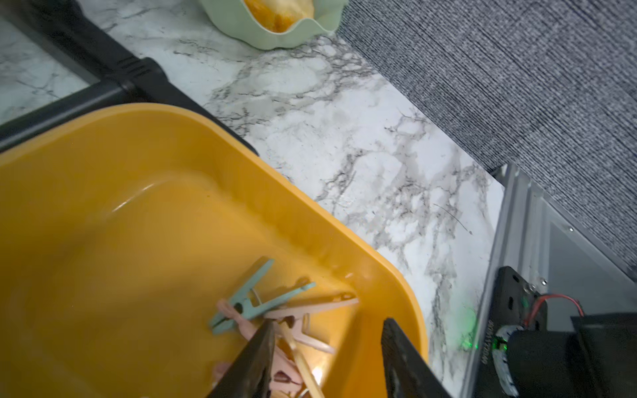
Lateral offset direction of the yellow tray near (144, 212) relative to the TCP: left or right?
left
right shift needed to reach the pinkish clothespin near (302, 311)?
no
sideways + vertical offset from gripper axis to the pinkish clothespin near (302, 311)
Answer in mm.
18 mm to the left, 56 mm down
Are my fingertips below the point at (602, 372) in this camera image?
no
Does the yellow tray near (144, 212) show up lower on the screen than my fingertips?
no
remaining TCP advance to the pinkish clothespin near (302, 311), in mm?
about 52 mm
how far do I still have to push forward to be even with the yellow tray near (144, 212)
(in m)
about 0.079 m
